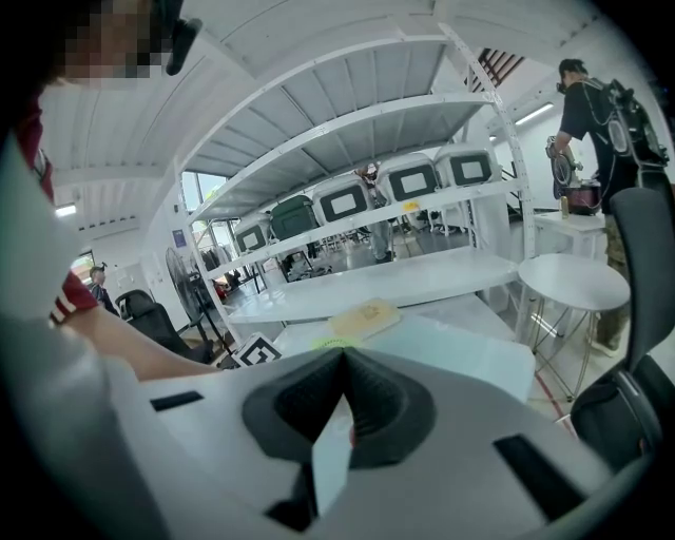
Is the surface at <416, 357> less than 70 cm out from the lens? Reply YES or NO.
YES
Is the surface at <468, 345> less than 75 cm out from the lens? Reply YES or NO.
YES
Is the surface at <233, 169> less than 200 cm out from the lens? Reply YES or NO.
YES
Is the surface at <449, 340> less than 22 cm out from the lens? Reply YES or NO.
NO
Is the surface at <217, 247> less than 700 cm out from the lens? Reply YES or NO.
YES
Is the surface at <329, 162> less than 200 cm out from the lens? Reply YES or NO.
YES
